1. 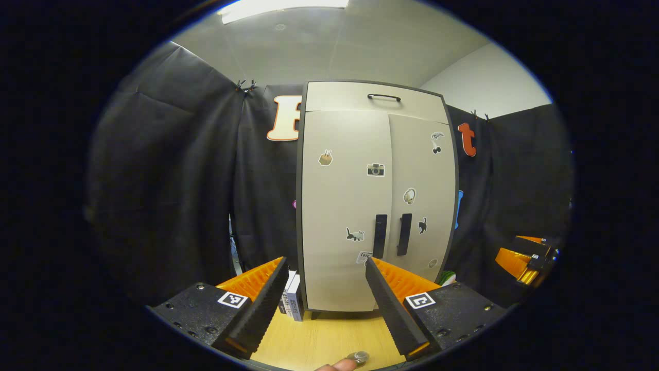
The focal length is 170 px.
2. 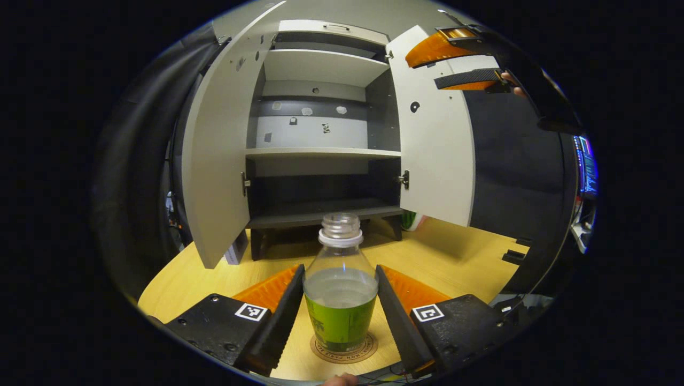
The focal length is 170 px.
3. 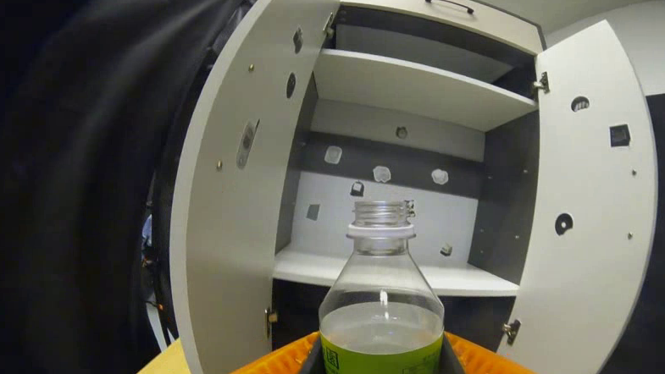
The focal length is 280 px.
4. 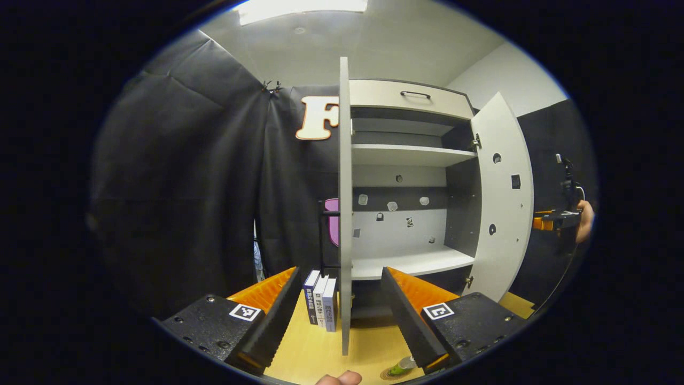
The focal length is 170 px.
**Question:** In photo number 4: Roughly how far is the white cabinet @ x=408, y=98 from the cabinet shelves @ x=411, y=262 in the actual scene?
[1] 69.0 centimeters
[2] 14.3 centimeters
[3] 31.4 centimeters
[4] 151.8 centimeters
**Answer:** 1

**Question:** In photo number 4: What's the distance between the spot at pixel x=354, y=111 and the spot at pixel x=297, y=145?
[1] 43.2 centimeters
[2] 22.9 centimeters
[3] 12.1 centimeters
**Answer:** 1

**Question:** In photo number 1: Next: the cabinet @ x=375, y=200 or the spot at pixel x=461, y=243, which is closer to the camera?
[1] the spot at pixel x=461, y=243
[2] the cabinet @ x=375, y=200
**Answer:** 2

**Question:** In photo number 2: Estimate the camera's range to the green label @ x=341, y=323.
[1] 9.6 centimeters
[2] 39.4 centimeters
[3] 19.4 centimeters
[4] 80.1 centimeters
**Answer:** 1

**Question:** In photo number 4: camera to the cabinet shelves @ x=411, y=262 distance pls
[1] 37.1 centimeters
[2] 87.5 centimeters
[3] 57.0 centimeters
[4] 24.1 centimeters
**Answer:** 3

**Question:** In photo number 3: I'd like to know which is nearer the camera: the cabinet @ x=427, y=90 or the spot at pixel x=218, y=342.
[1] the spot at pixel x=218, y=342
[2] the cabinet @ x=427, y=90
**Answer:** 1

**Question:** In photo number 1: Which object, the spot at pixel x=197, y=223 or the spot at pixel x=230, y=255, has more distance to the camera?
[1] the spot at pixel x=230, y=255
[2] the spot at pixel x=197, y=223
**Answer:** 1

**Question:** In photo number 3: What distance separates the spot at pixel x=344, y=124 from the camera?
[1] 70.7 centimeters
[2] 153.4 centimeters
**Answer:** 1

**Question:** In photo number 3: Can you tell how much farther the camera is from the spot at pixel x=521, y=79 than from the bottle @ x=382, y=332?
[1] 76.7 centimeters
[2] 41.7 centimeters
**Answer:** 2

